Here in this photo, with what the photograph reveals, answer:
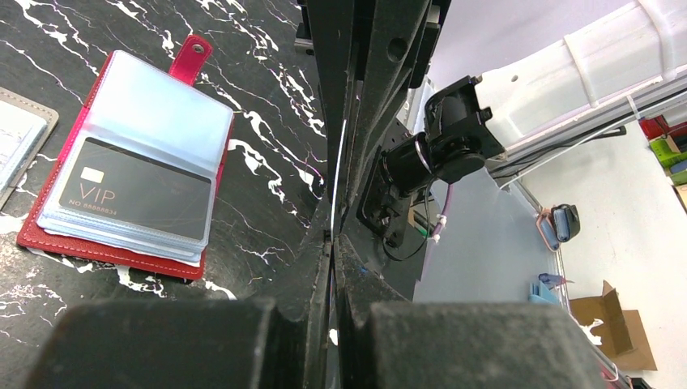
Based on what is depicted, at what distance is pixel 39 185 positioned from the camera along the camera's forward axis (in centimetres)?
21.0

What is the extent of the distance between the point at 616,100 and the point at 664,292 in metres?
2.039

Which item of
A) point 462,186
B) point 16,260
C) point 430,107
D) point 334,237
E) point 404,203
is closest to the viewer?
point 334,237

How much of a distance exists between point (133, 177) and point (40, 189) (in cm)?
5.0

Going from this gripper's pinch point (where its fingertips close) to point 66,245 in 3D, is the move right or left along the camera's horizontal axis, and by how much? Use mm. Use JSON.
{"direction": "left", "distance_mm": 155}

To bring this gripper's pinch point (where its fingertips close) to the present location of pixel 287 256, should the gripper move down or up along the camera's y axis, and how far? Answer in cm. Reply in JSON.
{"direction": "down", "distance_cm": 3.4}

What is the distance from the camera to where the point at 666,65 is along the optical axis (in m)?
0.276

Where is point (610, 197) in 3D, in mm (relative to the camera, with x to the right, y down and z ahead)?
(1921, -3, 2431)

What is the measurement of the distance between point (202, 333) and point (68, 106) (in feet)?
0.910

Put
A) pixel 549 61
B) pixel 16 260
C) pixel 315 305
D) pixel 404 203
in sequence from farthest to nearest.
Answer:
pixel 404 203 > pixel 549 61 > pixel 16 260 > pixel 315 305

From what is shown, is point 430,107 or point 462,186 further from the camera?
point 462,186

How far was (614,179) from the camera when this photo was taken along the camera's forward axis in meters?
2.481

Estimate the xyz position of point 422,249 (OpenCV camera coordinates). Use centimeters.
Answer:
(11.0, 6.6, 45.0)

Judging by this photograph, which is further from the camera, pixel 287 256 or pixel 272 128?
pixel 272 128

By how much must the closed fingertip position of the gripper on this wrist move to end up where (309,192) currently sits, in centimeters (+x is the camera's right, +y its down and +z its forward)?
(-2.6, -2.3, 20.7)

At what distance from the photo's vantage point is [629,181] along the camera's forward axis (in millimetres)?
2403

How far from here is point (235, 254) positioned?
27.8cm

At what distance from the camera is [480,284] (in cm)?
51.4

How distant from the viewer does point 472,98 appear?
356mm

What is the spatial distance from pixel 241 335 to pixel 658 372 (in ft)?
8.317

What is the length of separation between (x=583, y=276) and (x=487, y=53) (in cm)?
224.9

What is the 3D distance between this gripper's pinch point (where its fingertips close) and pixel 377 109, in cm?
6.0

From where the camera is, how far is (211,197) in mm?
267

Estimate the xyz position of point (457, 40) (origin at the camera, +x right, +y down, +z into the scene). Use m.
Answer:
(0.206, -0.269, 0.597)

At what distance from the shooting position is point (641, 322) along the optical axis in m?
1.877

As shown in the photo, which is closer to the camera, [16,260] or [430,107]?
[16,260]

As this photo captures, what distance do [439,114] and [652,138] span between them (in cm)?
306.5
